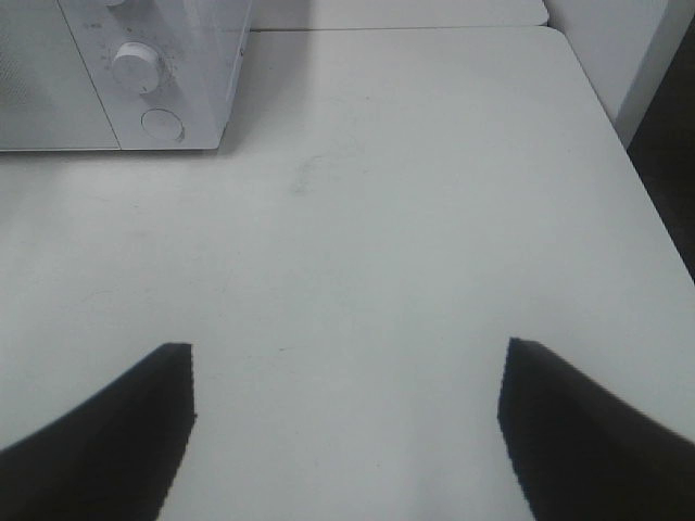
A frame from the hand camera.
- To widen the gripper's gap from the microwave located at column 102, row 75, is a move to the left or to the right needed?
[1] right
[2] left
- 1
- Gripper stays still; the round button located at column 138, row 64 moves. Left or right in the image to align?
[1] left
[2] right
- 2
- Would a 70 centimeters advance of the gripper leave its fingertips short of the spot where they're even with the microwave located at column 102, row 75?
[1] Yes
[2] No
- 2
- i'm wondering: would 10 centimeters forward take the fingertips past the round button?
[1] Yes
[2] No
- 2
